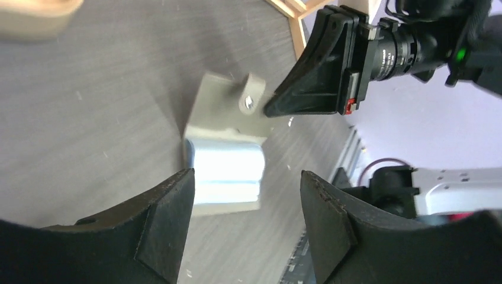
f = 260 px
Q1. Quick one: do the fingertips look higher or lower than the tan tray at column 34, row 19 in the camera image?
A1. lower

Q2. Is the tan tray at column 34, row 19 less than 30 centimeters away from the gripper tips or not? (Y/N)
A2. Y

